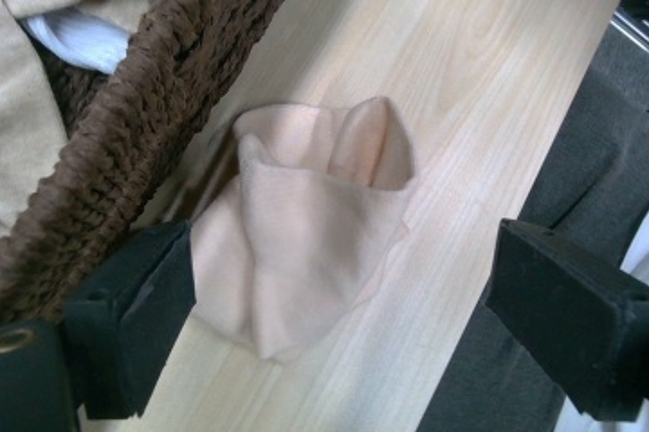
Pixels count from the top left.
the beige cloth at pixel 301,227 distance from lens	5.9 in
the beige cloth at pixel 301,227 width, estimated	2.7 in
the beige cloth at pixel 301,227 max extent	4.7 in
